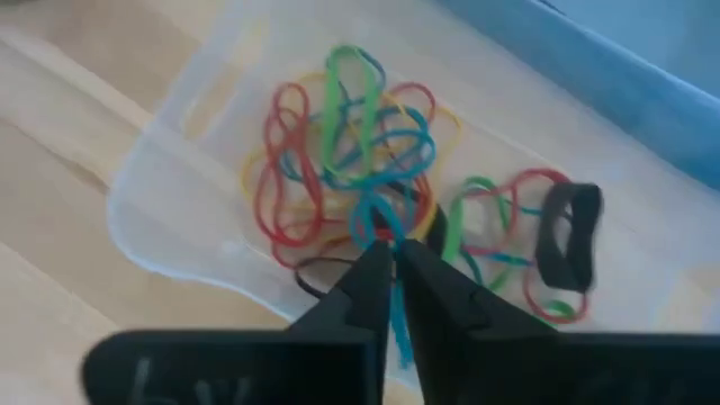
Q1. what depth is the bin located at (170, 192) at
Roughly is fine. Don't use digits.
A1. Nineteen centimetres

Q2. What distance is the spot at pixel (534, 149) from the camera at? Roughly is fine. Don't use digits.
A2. Nineteen centimetres

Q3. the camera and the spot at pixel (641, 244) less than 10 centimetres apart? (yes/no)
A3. No

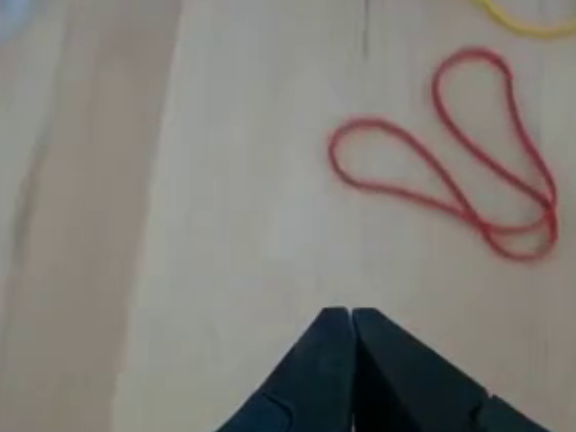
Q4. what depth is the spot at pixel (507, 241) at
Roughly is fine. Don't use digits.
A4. Twenty-three centimetres

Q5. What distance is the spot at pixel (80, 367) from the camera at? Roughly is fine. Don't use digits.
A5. Twenty-three centimetres

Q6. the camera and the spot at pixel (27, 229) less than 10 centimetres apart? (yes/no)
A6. No

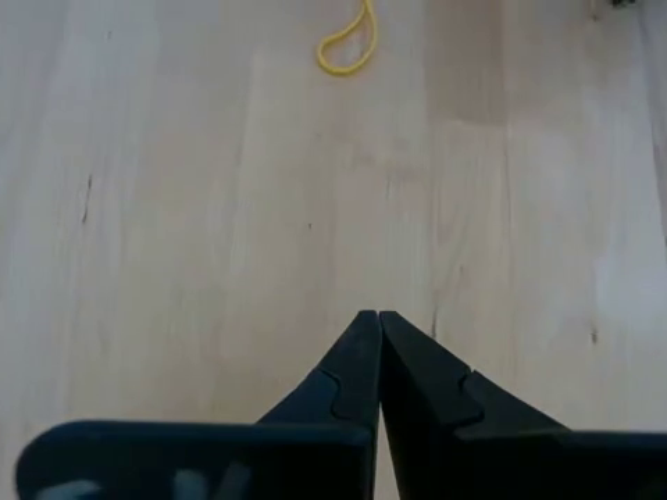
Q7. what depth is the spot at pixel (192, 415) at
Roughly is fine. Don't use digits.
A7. Nineteen centimetres

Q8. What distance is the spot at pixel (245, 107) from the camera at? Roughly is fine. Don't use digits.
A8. Twenty-two centimetres

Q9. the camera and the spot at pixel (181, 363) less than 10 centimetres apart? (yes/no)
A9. No

